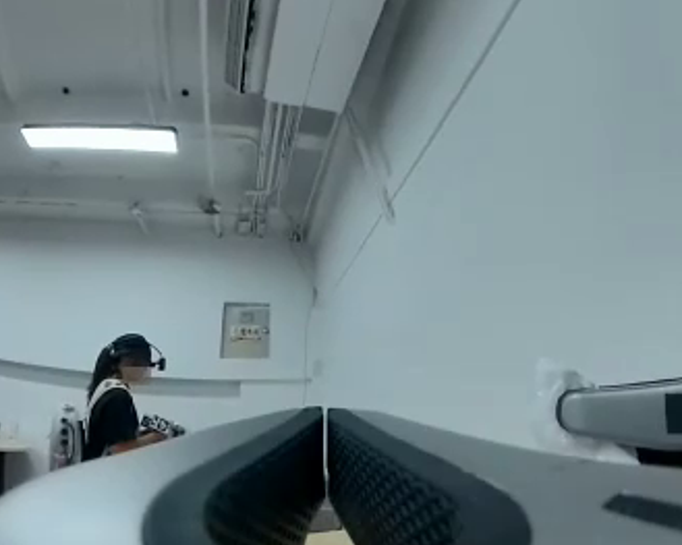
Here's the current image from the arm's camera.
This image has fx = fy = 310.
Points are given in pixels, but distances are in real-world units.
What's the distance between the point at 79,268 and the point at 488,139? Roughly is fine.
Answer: ~3.7 m
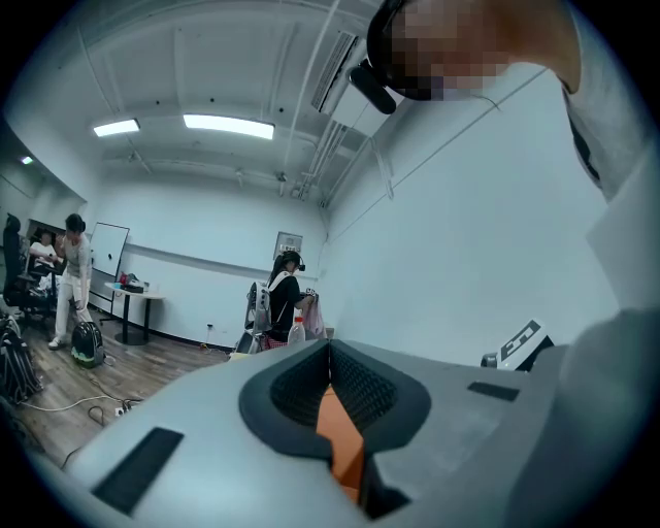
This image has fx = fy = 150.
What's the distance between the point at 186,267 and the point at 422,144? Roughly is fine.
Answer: ~3.7 m
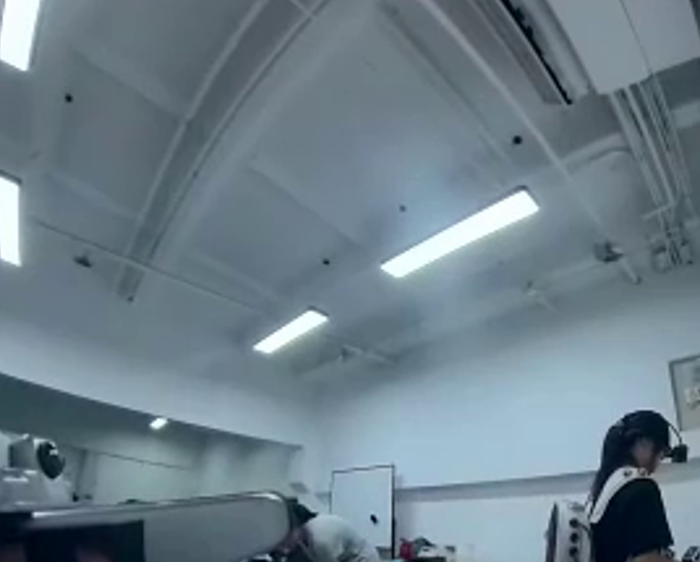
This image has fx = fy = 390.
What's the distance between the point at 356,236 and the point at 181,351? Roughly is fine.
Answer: ~3.2 m
